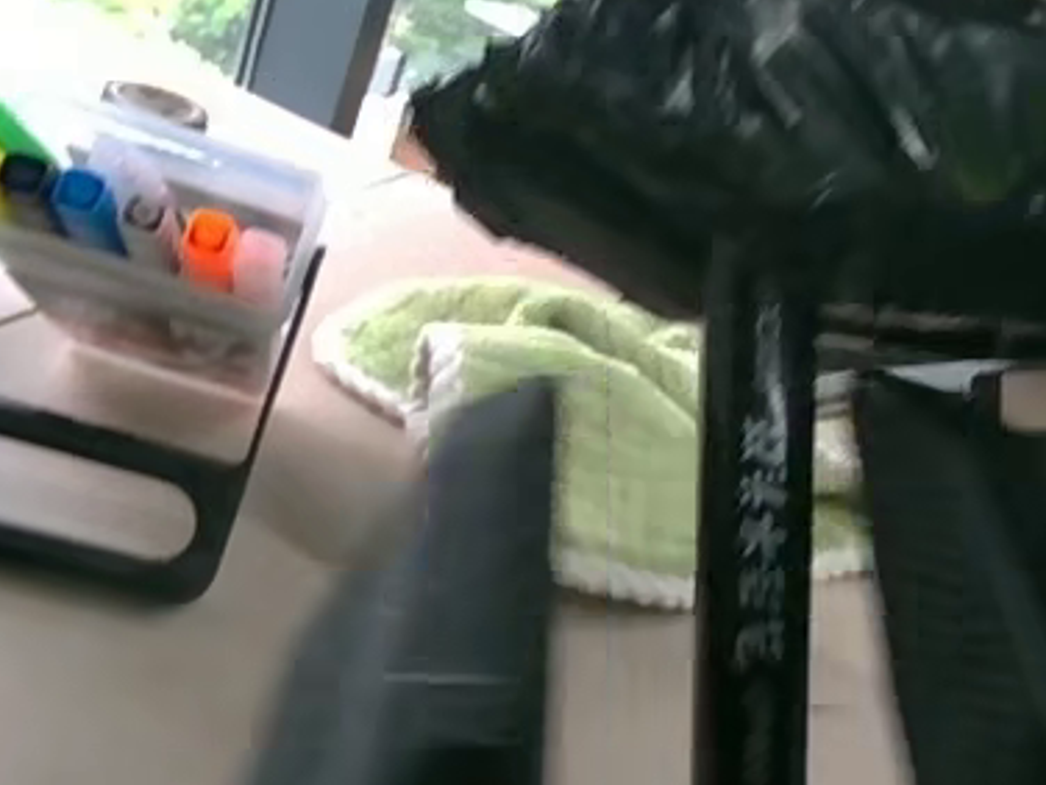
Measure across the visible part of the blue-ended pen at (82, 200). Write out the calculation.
Real size ≈ 1.7 cm
Edge pixels: (76, 167), (91, 246)
Apparent size = √((91 − 76)² + (246 − 167)²) = 80 px
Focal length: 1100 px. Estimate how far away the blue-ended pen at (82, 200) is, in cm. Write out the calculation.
Depth = focal length × real size ÷ apparent size = 1100 × 1.7 ÷ 80 = 23.4 cm
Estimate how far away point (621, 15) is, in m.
0.101
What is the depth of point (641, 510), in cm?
34.2
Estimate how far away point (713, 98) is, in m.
0.095
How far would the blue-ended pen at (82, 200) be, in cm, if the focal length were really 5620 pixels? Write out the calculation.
Depth = focal length × real size ÷ apparent size = 5620 × 1.7 ÷ 80 = 119.4 cm
